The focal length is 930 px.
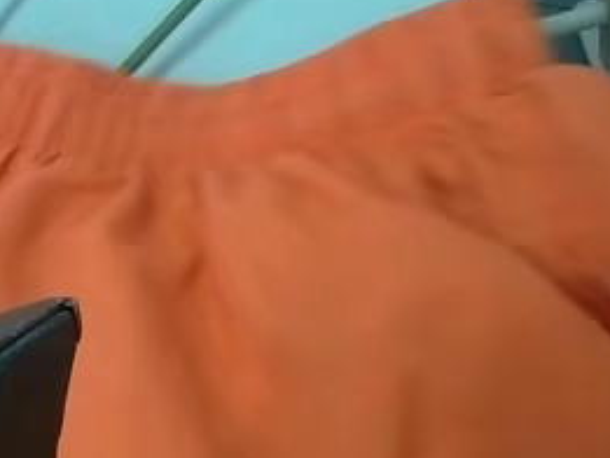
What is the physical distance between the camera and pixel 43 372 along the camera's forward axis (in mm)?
90

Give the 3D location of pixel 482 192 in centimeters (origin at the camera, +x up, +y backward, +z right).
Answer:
(0.8, -20.5, 3.8)

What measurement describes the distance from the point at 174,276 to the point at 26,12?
0.440 feet

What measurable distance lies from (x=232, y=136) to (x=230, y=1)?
0.210ft

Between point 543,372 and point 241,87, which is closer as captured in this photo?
point 543,372

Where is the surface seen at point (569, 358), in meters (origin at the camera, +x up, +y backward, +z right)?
(-0.025, -0.175, 0.050)

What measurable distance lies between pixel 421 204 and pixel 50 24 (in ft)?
0.50

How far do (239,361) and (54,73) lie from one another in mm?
101

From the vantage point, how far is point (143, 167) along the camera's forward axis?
23.4 centimetres

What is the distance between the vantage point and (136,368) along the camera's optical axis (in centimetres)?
19.6

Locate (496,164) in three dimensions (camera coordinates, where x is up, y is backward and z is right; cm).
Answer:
(1.4, -20.7, 4.2)

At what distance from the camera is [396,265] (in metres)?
0.19

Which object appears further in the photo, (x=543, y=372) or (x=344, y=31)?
(x=344, y=31)

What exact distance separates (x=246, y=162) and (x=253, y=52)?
5.0 cm

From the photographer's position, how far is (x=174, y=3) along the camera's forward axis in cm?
28.5

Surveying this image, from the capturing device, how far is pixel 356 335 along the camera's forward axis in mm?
189

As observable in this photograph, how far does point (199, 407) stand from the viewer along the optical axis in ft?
0.63

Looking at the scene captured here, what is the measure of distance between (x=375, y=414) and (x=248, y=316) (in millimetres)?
38

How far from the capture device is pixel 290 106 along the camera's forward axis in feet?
0.76

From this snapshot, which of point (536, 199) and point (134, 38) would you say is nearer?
point (536, 199)

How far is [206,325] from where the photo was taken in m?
0.20
